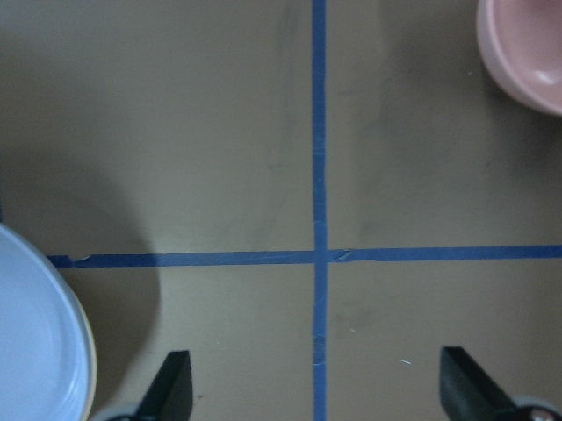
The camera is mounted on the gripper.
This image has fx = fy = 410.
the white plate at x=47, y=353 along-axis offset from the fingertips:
134 mm
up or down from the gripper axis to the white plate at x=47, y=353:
down
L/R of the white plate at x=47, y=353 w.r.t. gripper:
left
